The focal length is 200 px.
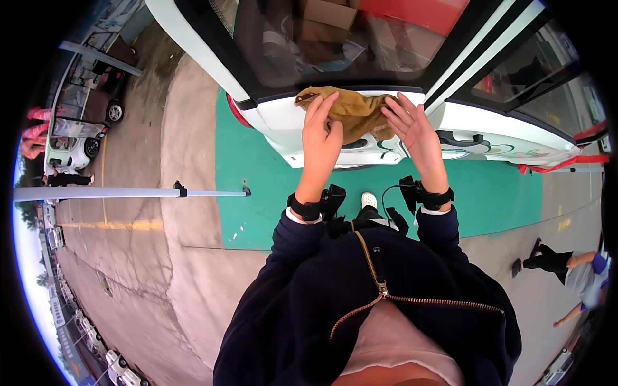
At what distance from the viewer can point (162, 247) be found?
174.4cm

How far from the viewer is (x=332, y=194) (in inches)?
14.03

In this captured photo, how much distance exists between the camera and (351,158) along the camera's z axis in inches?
39.00

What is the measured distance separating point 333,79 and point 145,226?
2603 mm

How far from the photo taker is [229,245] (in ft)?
5.18

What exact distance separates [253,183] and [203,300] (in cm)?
138.6

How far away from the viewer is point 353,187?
4.424 ft

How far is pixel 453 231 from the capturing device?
0.32 m

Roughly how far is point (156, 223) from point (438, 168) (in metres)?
2.51

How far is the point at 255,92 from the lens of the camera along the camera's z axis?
1.079 feet

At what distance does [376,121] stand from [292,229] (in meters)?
0.29

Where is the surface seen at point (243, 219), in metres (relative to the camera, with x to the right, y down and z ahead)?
(-0.585, 0.104, 1.549)

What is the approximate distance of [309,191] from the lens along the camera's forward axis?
326 millimetres

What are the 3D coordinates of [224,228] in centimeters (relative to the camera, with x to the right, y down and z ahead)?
(-78.0, 18.0, 156.6)

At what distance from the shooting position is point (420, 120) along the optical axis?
277 mm

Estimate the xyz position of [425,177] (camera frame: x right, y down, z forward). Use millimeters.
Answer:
(200, -53, 317)

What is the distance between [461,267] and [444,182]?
164 millimetres

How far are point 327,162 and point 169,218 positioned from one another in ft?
6.97
